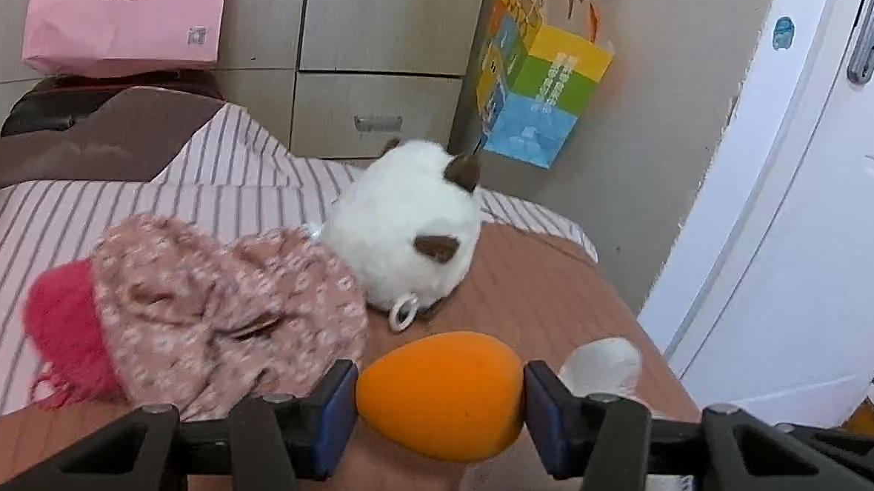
With focus locked on the orange sponge egg at x=441, y=395, does the white plush toy at x=404, y=240 sit in front of the focus or behind the focus?
[a] in front of the focus
[b] behind the focus
[b]

Reading the photo row by row from the top, which of the white plush toy at x=404, y=240 or the orange sponge egg at x=441, y=395 would you reach first?
[a] the orange sponge egg
[b] the white plush toy
[b]

